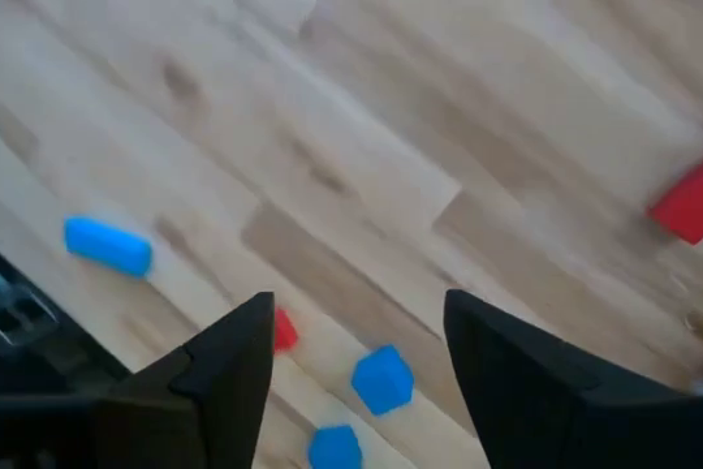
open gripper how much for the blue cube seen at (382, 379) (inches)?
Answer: 1.6 in
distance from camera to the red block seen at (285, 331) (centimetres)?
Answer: 31.8 cm
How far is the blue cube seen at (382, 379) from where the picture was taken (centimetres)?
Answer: 28.1 cm
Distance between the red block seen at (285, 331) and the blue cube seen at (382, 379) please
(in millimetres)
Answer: 81 mm
